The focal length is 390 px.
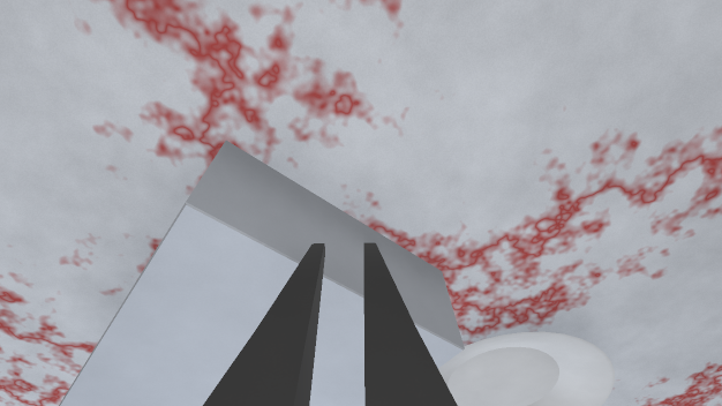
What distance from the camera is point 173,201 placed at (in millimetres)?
251

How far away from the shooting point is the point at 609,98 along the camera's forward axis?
222mm

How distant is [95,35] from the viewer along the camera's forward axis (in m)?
0.197

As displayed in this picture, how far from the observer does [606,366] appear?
0.327 m

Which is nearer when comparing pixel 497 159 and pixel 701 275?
pixel 497 159

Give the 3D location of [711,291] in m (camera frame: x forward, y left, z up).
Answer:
(0.310, -0.279, -0.070)

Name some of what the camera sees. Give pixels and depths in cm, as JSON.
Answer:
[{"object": "box", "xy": [237, 286], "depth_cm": 19.9}, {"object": "plate", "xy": [529, 373], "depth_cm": 35.5}]

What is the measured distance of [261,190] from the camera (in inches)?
8.44

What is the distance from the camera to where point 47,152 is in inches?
9.07

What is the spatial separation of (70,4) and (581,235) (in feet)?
1.088

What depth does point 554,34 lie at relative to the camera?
202 millimetres

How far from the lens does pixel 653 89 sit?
0.720 feet

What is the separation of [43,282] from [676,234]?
0.458 m

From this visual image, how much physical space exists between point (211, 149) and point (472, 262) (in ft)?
0.637

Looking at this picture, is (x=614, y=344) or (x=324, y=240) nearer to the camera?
(x=324, y=240)

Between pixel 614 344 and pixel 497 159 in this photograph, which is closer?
pixel 497 159

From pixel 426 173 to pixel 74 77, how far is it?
20.3 cm

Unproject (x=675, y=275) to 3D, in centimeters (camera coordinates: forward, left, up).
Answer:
(29.9, -24.2, -5.5)
